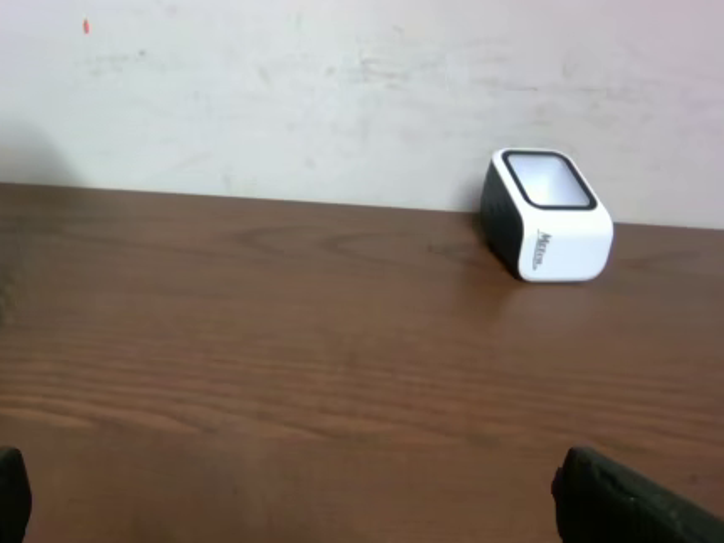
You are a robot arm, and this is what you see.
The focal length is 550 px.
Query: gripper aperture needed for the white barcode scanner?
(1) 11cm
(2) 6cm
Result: 1
